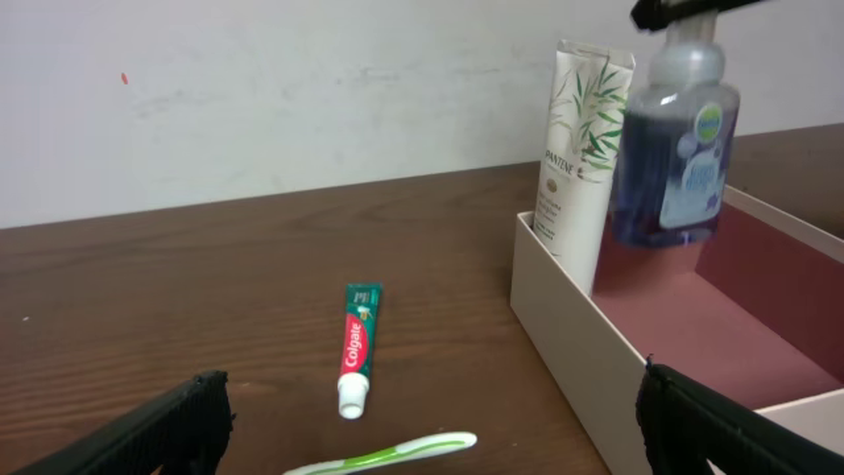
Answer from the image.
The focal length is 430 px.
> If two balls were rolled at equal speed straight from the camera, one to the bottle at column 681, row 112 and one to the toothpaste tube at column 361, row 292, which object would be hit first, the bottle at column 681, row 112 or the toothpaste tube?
the bottle
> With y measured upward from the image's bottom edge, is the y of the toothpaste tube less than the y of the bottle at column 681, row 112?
yes
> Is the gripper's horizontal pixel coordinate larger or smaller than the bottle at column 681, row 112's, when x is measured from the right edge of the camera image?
larger
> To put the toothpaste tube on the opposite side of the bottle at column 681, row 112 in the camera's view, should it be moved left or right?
right
